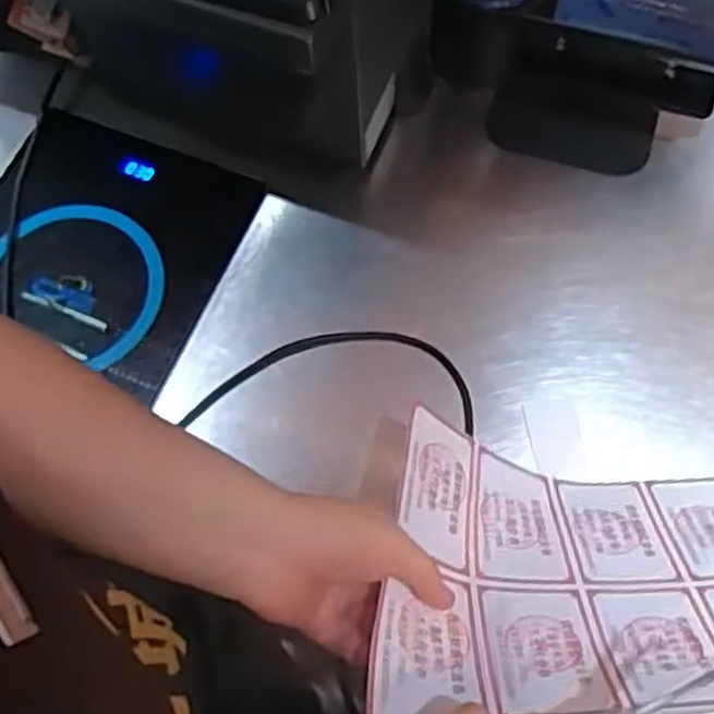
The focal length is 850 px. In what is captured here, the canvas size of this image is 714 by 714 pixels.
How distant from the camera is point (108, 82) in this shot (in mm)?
676

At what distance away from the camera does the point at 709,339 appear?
0.583 m

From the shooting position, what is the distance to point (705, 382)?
1.888 ft

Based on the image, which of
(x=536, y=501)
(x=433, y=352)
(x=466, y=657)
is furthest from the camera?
(x=433, y=352)

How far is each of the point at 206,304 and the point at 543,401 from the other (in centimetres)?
25.1

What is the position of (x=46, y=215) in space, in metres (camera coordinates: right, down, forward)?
(-0.237, -0.111, 0.649)

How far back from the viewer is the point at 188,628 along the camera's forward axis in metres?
0.419

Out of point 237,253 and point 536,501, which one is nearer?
point 536,501

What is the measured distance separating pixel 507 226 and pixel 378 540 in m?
0.296

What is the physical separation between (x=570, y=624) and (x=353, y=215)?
12.93 inches

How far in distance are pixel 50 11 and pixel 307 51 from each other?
11.29 inches

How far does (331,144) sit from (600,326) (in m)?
0.241

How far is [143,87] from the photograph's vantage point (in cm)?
66.7

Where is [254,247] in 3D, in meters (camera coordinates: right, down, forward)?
(-0.077, -0.084, 0.638)

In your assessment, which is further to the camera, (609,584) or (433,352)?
(433,352)

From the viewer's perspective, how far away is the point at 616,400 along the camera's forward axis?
1.890ft

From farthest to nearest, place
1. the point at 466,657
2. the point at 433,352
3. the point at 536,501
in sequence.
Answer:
the point at 433,352 > the point at 536,501 > the point at 466,657

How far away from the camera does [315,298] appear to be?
62.2cm

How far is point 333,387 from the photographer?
588 mm

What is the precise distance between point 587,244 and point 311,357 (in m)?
0.219

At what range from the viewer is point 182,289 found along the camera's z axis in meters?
0.633

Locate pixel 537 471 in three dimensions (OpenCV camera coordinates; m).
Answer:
(0.120, 0.073, 0.562)

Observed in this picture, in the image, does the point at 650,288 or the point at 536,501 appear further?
the point at 650,288
